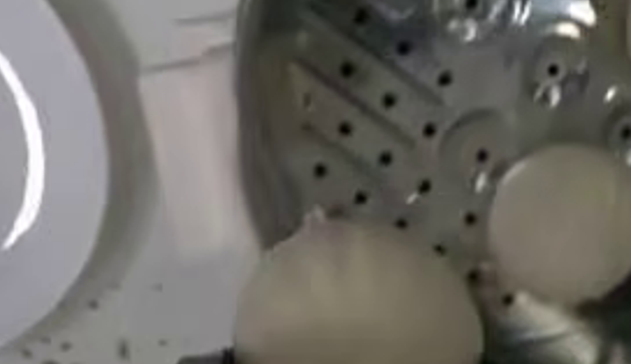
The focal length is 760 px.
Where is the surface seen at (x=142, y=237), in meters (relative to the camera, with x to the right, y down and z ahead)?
(-0.118, 0.038, 0.519)

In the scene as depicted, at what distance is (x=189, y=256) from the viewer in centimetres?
52.6

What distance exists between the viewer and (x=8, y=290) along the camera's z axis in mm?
523

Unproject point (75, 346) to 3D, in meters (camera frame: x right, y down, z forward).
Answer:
(-0.173, 0.119, 0.546)

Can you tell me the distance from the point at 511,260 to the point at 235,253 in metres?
0.237

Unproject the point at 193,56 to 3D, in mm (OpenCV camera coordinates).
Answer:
(-76, -78, 478)

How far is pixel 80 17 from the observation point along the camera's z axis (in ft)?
1.524

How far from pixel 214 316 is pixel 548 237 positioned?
0.286 meters

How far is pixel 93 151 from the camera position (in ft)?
1.615

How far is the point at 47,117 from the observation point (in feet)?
1.581

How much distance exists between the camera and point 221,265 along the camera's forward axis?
0.531 meters

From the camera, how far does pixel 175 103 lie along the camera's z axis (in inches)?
19.17

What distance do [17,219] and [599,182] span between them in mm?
368

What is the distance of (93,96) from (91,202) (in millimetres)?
72

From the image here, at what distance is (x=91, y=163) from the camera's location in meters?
0.495

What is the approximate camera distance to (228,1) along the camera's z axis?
467mm

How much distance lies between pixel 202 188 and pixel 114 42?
0.110m
